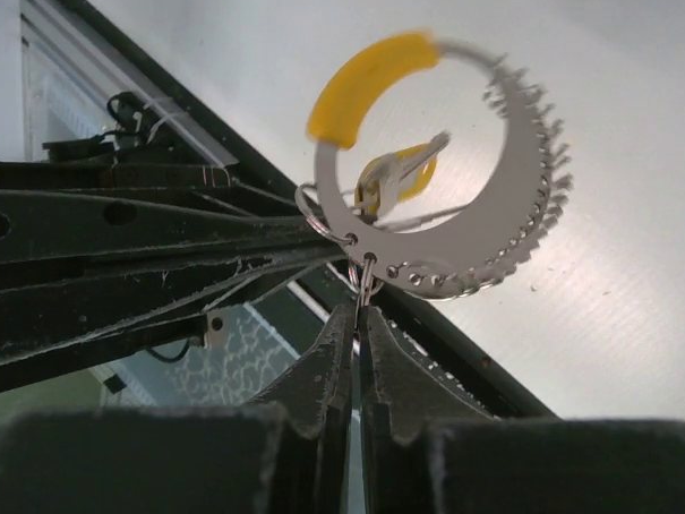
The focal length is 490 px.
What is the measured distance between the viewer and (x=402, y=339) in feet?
1.35

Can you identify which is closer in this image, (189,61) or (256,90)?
(256,90)

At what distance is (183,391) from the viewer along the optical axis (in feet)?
2.26

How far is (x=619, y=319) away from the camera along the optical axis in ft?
0.99

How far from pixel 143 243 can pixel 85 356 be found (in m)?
0.05

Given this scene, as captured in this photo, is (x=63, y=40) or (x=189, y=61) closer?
(x=189, y=61)

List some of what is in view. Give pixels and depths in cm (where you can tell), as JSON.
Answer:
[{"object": "yellow key", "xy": [401, 173]}, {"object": "curved yellow sleeve", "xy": [370, 82], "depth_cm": 17.3}, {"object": "keyring", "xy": [521, 204]}]

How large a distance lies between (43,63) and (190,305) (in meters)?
0.58

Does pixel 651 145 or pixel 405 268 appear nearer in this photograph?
pixel 405 268

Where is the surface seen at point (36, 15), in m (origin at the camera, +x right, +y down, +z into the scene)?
(-0.357, -0.283, 0.581)

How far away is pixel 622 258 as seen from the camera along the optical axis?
0.29 metres

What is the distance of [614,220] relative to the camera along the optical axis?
0.28 m

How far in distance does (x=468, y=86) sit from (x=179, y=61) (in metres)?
0.29

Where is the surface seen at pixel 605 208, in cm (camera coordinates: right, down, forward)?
(15.9, -2.9, 28.6)

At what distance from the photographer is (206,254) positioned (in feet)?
0.53

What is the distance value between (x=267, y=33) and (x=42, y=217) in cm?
30.1

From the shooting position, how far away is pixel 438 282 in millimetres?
154

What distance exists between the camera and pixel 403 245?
15.7 centimetres
